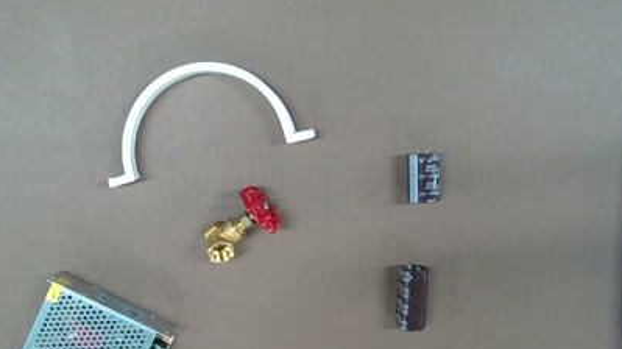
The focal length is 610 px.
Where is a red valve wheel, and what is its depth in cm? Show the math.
Location: (256, 201)
Opposite edges: (245, 189), (277, 231)
Size in pixels = √((277 − 245)² + (231 − 189)²) = 53 px
True size ≈ 4.9 cm
Distance = focal length × true size / size in pixels = 610 × 4.9 / 53 = 56.4 cm
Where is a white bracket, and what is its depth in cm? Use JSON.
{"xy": [197, 69], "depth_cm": 55.4}
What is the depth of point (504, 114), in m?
0.586
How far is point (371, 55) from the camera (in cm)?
57.4
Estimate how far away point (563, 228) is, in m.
0.607
